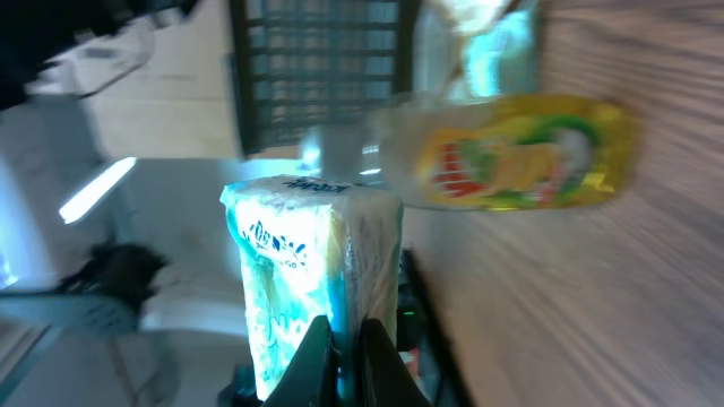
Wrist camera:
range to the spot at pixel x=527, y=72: 262mm
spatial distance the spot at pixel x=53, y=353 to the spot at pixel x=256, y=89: 3548mm
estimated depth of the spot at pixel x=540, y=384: 260mm
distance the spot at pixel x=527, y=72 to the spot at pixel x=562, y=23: 36mm
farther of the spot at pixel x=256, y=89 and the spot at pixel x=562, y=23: The spot at pixel x=256, y=89
